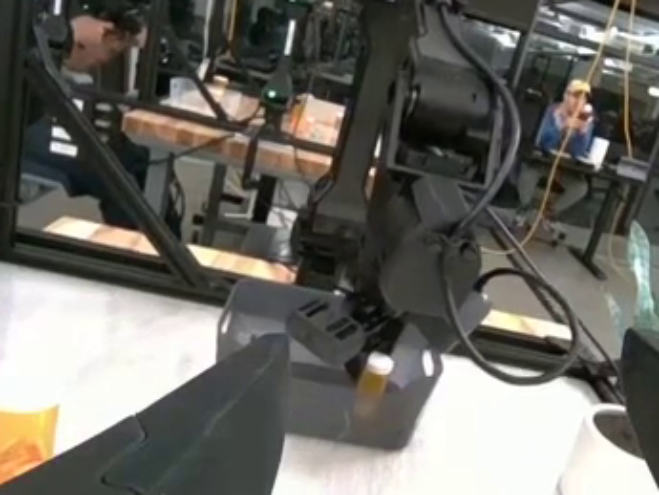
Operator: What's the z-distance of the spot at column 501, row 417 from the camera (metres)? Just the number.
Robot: 0.614
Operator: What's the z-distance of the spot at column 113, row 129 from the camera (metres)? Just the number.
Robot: 1.946
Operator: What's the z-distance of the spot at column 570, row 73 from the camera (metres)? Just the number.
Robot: 3.736
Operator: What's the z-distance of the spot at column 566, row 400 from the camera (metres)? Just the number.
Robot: 0.671
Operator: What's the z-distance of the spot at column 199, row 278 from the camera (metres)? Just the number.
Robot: 0.755
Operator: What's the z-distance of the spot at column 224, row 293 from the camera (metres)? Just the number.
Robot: 0.750
